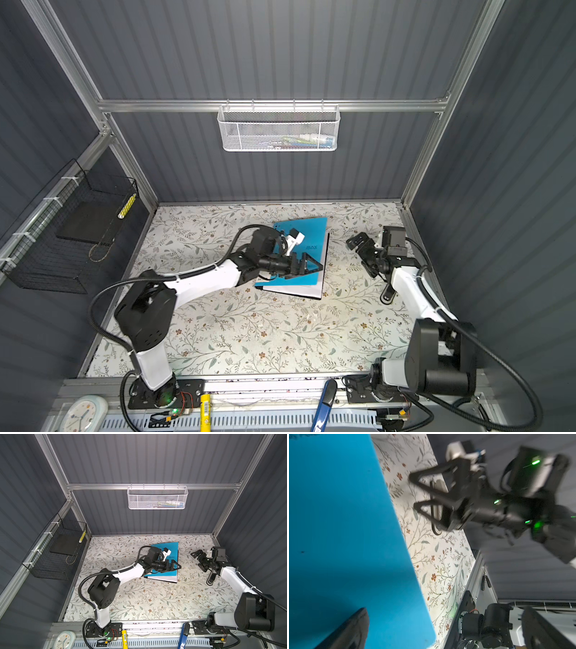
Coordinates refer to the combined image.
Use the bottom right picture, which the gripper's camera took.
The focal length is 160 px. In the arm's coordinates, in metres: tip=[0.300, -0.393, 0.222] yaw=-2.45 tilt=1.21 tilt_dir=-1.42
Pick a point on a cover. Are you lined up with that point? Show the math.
Cover: pixel (307, 509)
Spot straight below the gripper: (314, 614)
Gap right in the picture ≈ -0.070 m
Gap up in the picture ≈ 0.053 m
Picture right, in the arm's axes = (cos(yaw), sin(yaw)) = (cos(-2.45), sin(-2.45)) = (-0.770, -0.638)
Picture up, in the arm's axes = (-sin(yaw), cos(yaw)) = (0.638, -0.770)
Move = gap right × picture right + gap up × picture up = -0.070 × (-0.770, -0.638) + 0.053 × (0.638, -0.770) = (0.088, 0.004) m
Goal = tip + move = (0.300, -0.393) + (0.088, 0.004) = (0.388, -0.389) m
Distance to move = √(0.088² + 0.004²) = 0.088 m
Lined up (within 0.02 m)? 0.088 ≥ 0.02, so no
